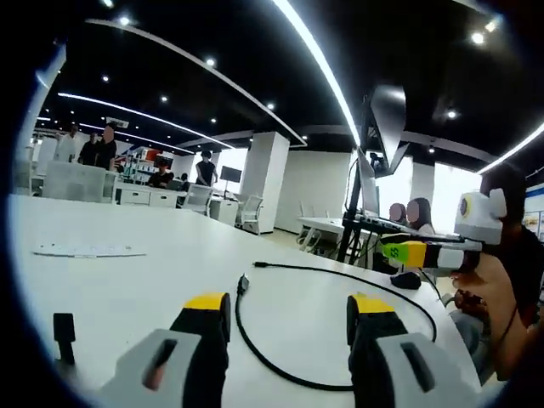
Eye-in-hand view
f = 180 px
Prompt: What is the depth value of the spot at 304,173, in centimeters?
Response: 525.0

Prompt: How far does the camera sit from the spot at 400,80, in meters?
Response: 1.678

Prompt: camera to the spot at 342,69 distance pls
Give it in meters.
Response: 1.893

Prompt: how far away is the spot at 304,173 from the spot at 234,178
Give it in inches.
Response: 81.4

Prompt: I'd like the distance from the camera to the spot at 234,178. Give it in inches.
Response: 177.5

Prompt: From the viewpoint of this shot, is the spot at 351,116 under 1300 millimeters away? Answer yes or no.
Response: No

